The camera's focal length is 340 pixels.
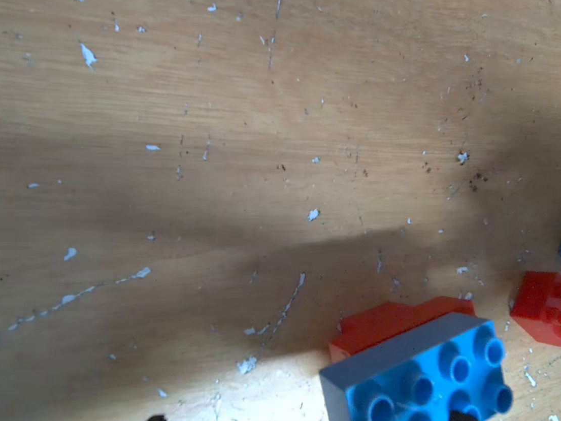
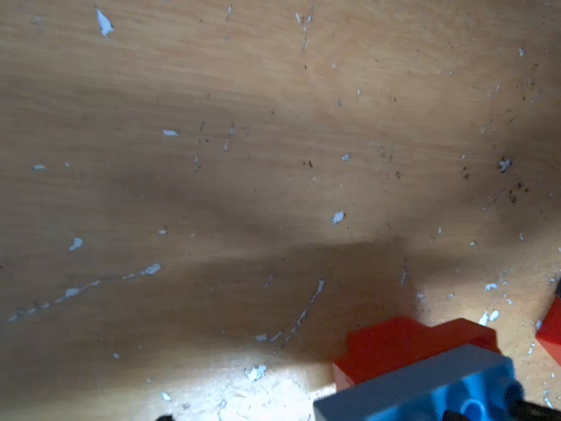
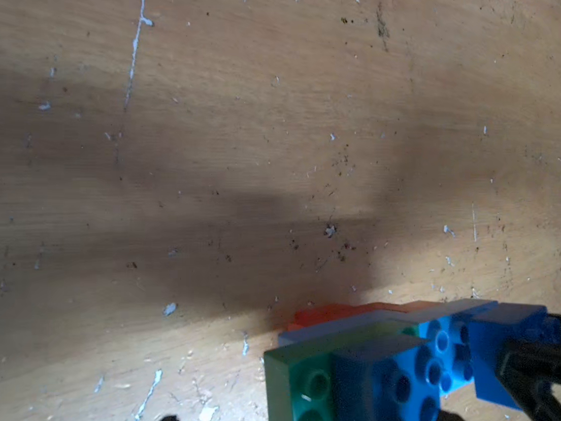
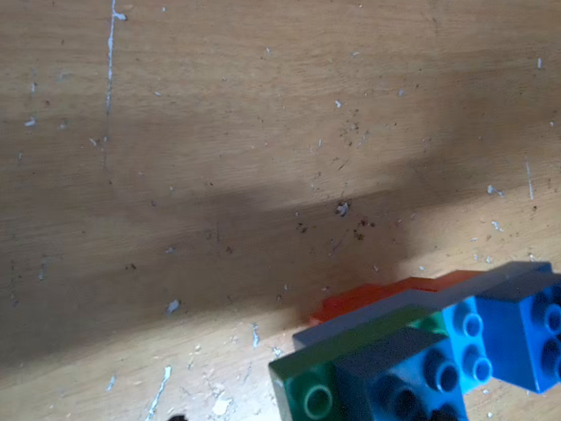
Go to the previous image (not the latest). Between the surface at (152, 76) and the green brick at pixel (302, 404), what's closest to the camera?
The green brick at pixel (302, 404)
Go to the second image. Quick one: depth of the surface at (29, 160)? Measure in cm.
11.7 centimetres
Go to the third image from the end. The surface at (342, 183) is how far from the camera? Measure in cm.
14.9 centimetres
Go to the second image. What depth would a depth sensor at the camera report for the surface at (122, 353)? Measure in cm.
12.3 centimetres
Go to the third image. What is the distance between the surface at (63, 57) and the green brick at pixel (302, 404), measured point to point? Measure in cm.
16.1 centimetres
